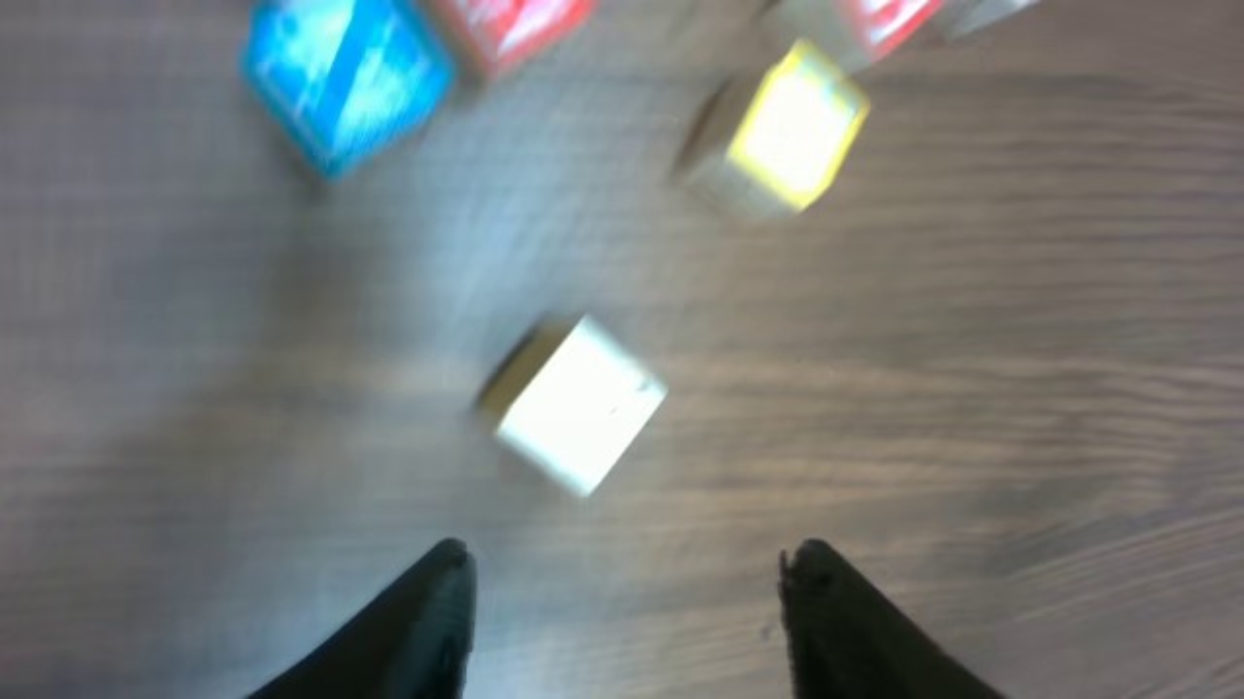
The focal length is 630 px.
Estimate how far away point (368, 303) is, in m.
0.164
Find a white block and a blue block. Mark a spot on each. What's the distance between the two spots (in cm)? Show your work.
White block: pixel (572, 399), depth ≈ 15.4 cm
Blue block: pixel (346, 66), depth ≈ 13.0 cm
Offset in the image plane ≈ 8.4 cm
Depth offset = 15.4 - 13.0 = 2.4 cm
Total distance = √(offset in the image plane² + depth offset²) = √(8.4² + 2.4²) = 8.7 cm
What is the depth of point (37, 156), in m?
0.136
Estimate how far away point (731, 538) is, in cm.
21.2
